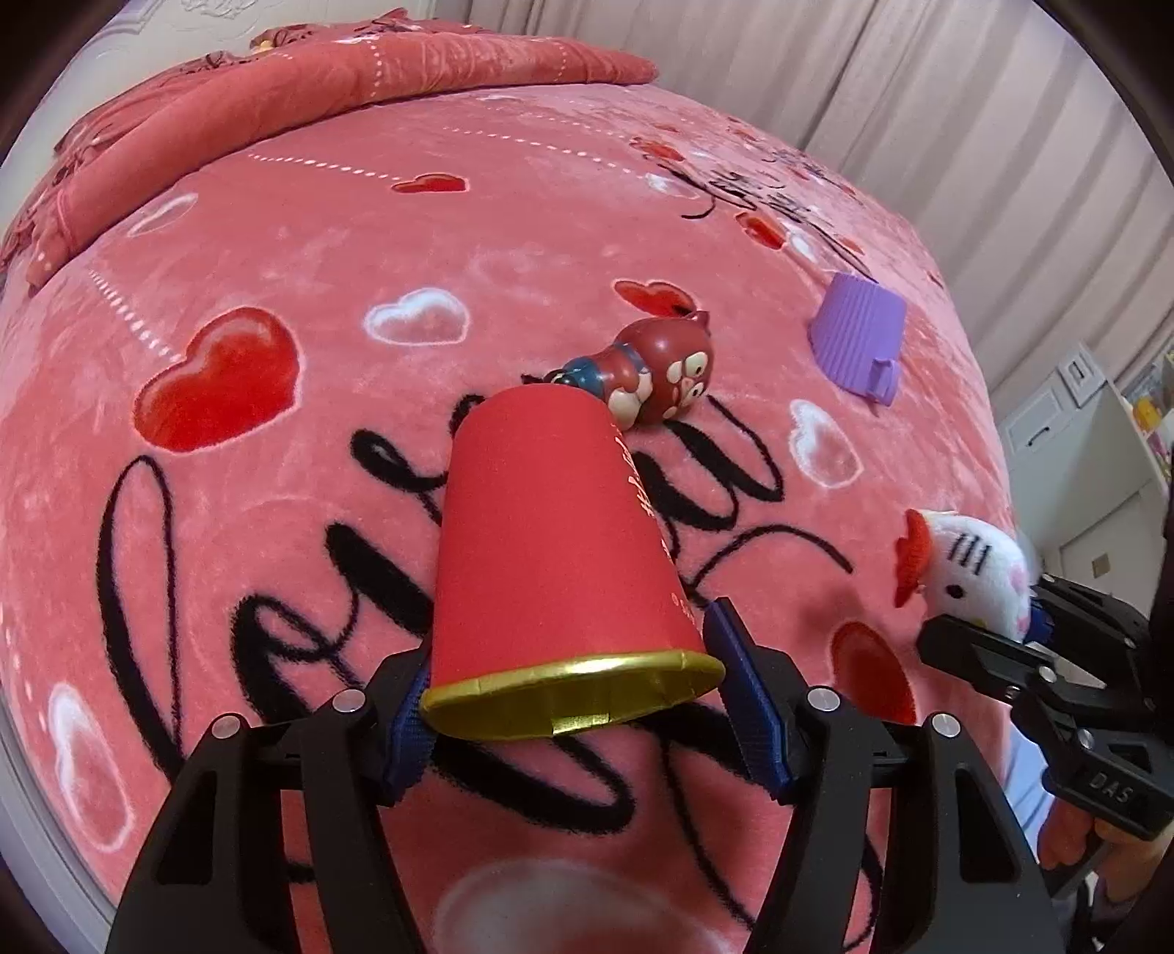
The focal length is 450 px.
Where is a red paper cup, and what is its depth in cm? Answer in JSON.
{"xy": [542, 528], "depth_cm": 9.0}
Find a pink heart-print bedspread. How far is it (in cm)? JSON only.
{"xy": [294, 243], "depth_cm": 20.4}
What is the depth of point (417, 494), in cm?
14.2
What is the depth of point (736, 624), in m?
0.098
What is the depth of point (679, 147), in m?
0.493
